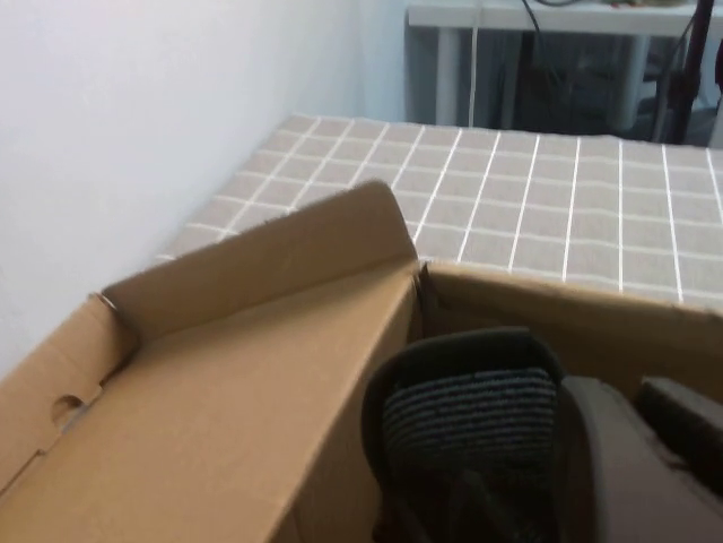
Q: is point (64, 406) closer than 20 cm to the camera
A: no
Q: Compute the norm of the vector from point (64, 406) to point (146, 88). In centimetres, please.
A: approx. 26.2 cm
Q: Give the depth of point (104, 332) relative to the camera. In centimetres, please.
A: approx. 40.1 cm
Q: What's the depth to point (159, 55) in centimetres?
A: approx. 53.3 cm
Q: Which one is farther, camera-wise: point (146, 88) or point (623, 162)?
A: point (623, 162)
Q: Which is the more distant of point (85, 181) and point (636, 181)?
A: point (636, 181)
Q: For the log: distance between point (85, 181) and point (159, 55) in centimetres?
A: approx. 12.6 cm
